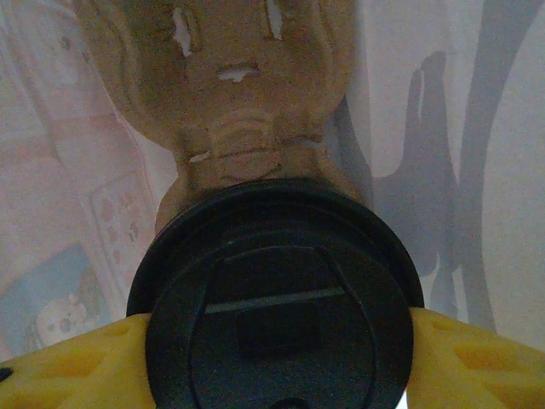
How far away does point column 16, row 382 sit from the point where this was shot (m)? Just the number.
0.060
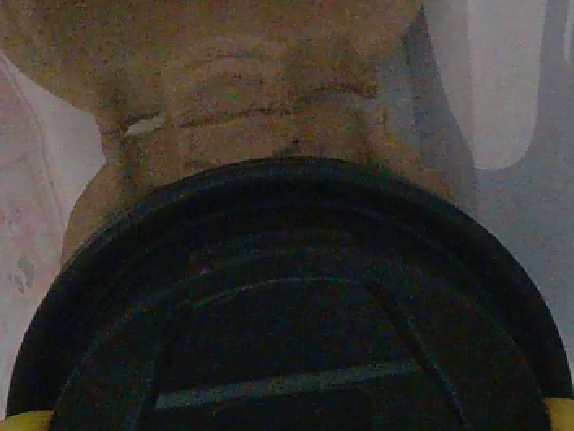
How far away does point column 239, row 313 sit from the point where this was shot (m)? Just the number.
0.085
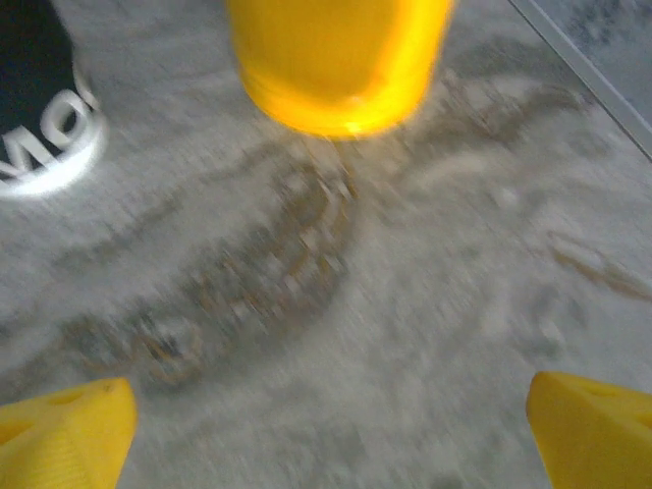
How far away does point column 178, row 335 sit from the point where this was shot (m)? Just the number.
0.134
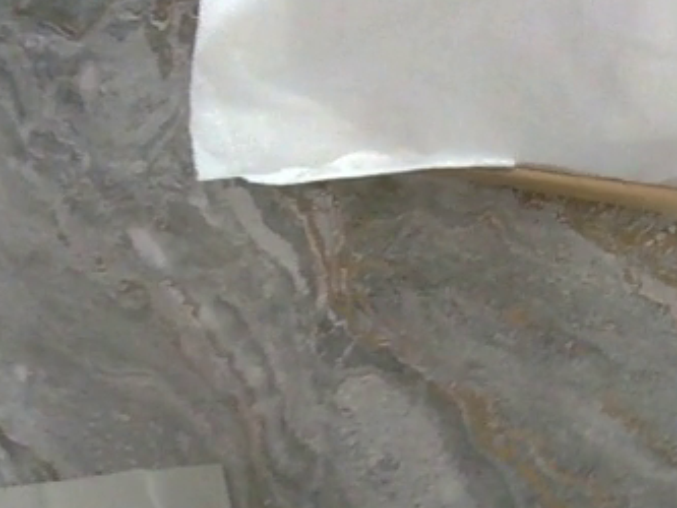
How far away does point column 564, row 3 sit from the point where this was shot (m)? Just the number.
0.295
